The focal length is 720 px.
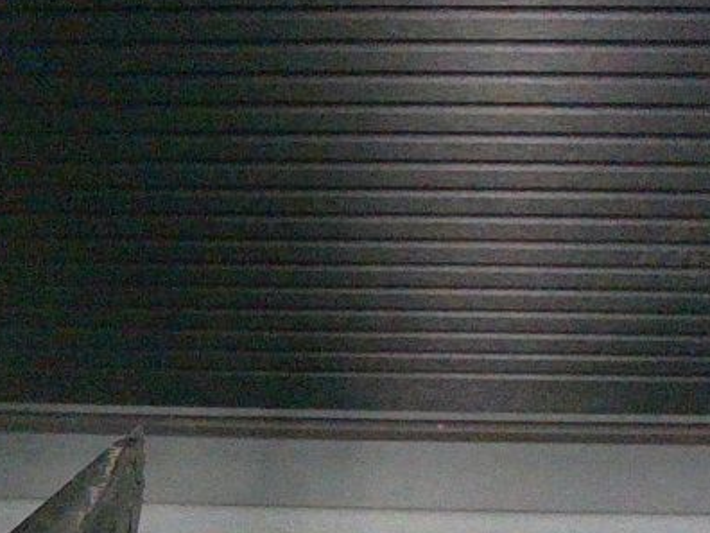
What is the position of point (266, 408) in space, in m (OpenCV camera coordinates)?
(-0.082, 0.132, 0.664)

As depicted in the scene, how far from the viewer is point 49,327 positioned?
63.1cm

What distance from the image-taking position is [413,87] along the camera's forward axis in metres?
0.531

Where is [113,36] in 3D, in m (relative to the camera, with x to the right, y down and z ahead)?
(-0.173, -0.165, 0.525)

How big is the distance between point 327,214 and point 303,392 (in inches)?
6.90

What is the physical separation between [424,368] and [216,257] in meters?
0.206

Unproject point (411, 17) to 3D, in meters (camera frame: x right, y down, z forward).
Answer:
(0.040, -0.176, 0.513)

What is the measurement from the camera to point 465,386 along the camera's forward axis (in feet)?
2.114

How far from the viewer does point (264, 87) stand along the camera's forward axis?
535 mm

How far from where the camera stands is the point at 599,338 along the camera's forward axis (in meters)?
0.615

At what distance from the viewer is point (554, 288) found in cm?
59.7

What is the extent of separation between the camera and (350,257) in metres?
0.593

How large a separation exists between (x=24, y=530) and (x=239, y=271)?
0.528 meters

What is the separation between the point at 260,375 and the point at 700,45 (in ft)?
1.440

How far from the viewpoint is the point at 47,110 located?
549 mm

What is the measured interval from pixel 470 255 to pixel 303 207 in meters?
0.141

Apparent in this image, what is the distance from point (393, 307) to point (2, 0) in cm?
37.2

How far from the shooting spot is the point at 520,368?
0.634 m
